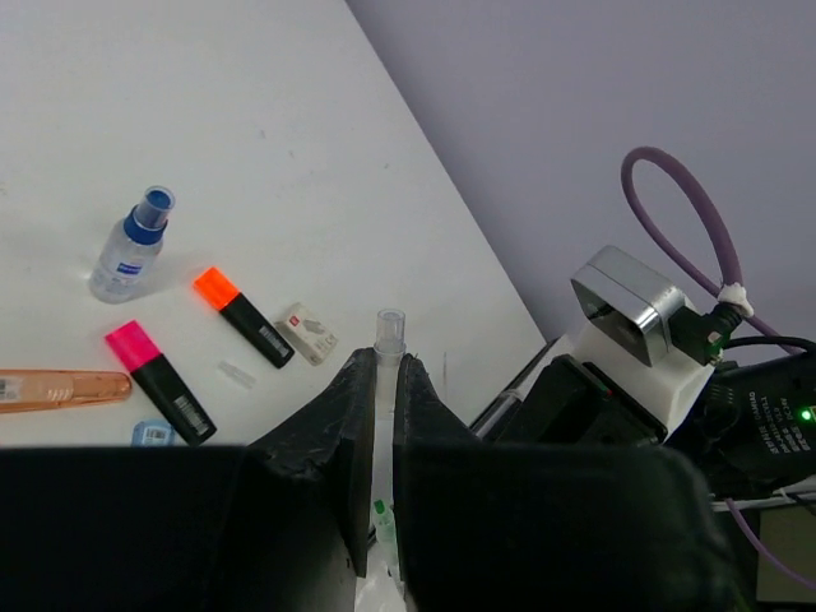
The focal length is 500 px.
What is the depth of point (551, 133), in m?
0.690
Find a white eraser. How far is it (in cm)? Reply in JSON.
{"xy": [309, 334], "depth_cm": 46.5}
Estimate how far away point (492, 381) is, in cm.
64.2
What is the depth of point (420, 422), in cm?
9.1
